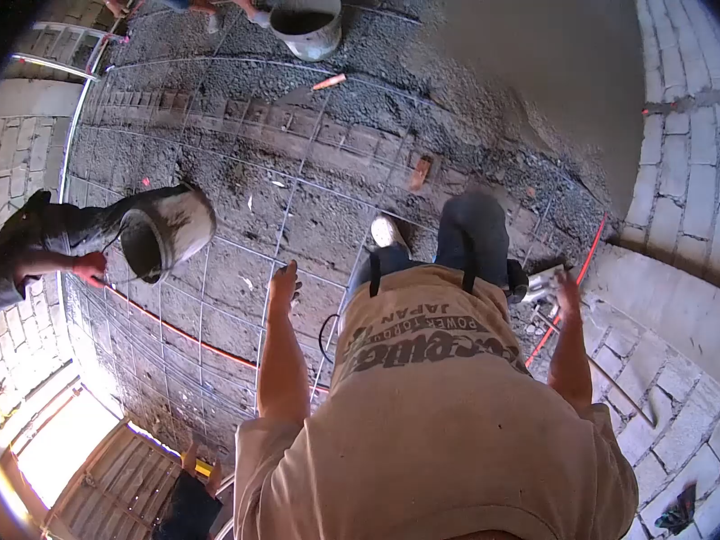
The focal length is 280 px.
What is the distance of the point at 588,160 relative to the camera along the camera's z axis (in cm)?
97.8

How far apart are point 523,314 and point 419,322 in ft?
4.343

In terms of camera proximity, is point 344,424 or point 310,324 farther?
point 310,324

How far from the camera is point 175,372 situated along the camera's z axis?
1.647 m

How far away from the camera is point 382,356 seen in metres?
0.297

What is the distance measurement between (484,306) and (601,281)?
4.181 ft

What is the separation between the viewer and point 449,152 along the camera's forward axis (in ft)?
3.763

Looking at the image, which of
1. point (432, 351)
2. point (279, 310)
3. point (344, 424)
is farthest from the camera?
point (279, 310)

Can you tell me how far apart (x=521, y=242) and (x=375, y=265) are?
1.029 m

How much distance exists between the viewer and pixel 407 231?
4.303 ft

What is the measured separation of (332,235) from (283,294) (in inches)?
31.01

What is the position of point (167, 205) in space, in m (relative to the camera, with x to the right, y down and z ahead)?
(-0.714, -0.240, 0.822)

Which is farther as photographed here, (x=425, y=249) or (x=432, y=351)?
(x=425, y=249)

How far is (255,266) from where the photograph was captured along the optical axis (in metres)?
1.414

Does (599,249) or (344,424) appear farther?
(599,249)

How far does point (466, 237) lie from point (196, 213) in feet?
3.361

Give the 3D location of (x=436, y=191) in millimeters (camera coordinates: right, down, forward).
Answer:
(346, -364, 1206)

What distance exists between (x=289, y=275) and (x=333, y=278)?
76.9cm

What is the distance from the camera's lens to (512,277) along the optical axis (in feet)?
1.757

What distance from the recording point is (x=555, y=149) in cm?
101.7

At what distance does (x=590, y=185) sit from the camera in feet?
3.386

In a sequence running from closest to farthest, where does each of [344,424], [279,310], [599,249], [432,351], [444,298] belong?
1. [344,424]
2. [432,351]
3. [444,298]
4. [279,310]
5. [599,249]

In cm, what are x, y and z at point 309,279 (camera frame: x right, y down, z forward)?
(-25.6, 4.5, 139.7)
